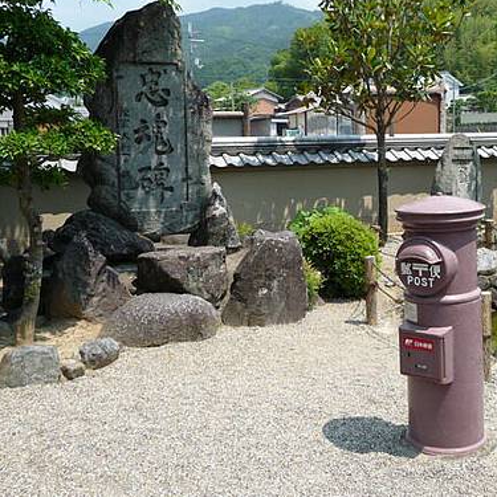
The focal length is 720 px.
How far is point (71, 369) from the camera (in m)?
6.47
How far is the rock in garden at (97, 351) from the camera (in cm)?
682.0
